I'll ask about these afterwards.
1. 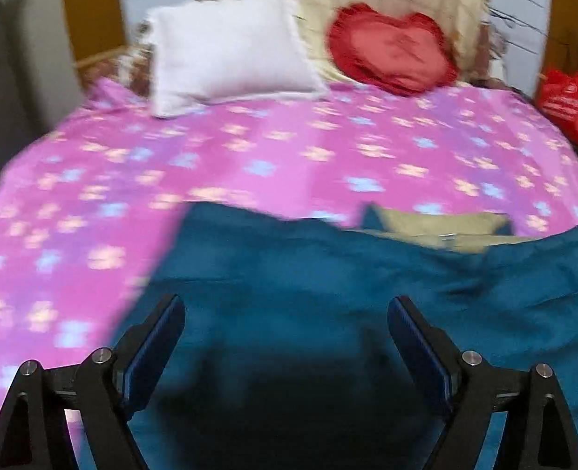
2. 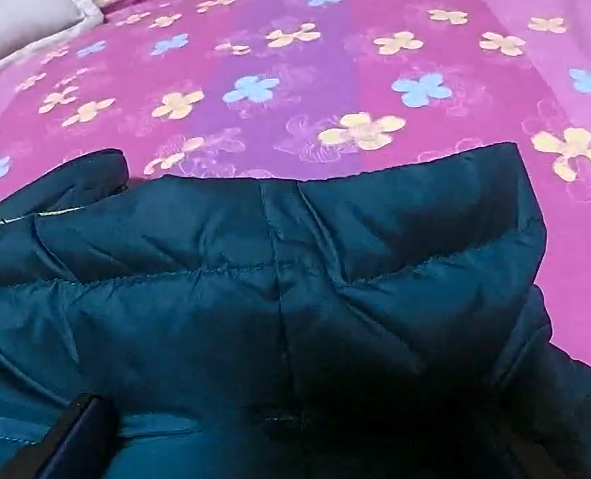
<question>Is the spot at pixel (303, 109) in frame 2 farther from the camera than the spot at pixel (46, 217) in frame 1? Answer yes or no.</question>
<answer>No.</answer>
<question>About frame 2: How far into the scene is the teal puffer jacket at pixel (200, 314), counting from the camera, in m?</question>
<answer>Approximately 0.100m.</answer>
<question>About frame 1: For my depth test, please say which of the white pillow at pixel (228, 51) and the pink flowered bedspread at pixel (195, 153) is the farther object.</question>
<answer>The white pillow.</answer>
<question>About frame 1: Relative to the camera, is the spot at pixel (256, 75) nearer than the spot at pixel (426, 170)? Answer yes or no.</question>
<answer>No.</answer>
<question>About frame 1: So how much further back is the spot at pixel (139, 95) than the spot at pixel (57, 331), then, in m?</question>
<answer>Approximately 0.451m.</answer>
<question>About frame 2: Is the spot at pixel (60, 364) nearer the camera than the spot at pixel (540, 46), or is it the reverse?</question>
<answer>The spot at pixel (60, 364).</answer>
